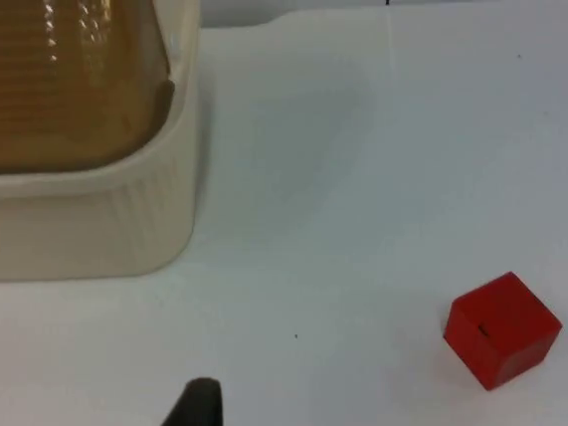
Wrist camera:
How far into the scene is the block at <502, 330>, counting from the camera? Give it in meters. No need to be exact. Maybe 0.39 m.
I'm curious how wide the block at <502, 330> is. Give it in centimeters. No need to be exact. Best guess: 7 cm.
